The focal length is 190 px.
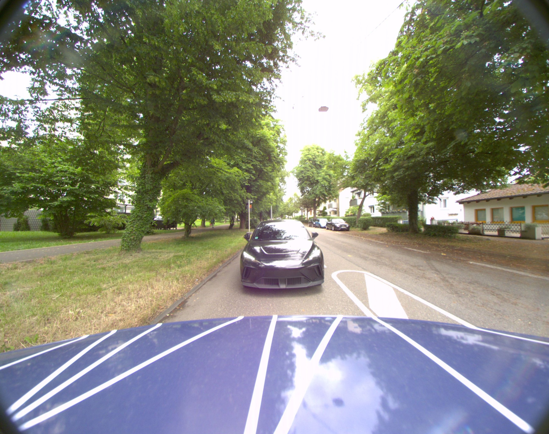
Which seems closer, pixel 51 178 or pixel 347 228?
pixel 51 178

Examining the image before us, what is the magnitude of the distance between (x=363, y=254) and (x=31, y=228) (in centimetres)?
2616

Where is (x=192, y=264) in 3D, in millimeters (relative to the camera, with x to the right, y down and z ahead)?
(-2628, 1451, 6122)

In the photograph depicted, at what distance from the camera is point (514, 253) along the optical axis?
8.05 meters

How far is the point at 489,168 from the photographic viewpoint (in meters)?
9.92

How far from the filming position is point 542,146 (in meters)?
7.73

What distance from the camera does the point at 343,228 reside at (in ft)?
69.0

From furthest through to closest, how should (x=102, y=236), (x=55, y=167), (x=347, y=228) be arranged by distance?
(x=347, y=228)
(x=102, y=236)
(x=55, y=167)

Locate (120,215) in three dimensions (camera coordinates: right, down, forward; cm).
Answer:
(-1690, -39, 2098)

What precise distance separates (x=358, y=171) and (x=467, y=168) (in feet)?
21.3

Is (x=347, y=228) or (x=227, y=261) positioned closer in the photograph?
(x=227, y=261)

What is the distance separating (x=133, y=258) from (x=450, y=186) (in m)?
19.4

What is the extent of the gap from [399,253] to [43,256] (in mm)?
14246

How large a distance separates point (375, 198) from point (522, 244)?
71.8ft

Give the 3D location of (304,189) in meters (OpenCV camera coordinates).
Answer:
(5.59, -5.87, 37.64)

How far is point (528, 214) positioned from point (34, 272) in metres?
25.2

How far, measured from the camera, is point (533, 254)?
25.5ft

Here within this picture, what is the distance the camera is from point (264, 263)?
12.5ft

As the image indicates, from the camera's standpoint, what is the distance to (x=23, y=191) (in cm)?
1030

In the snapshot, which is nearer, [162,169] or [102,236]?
[162,169]

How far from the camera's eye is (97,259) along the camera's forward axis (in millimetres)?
6783

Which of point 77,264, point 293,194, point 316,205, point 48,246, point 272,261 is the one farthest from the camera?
point 293,194

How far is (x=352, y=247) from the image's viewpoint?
1038cm
